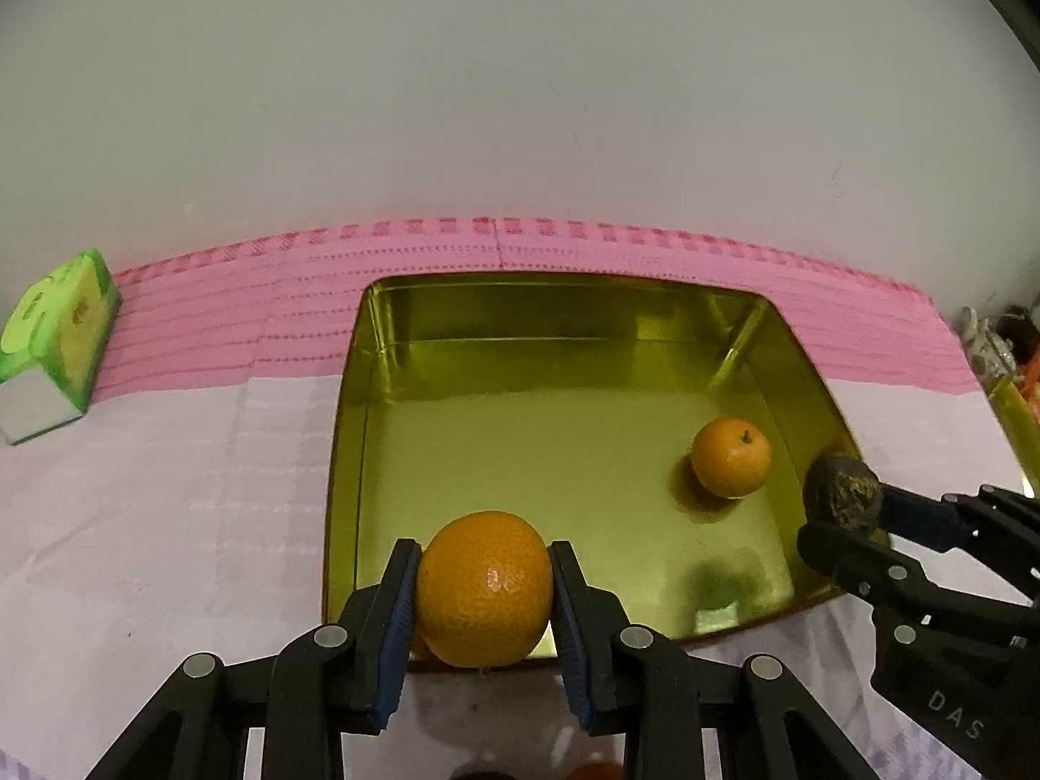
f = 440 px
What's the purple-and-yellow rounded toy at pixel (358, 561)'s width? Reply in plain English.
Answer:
I can't answer that: there isn't a purple-and-yellow rounded toy in the photo.
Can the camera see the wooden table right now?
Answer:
Nope.
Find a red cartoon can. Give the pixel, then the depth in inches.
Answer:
No red cartoon can in view, so I can't say.
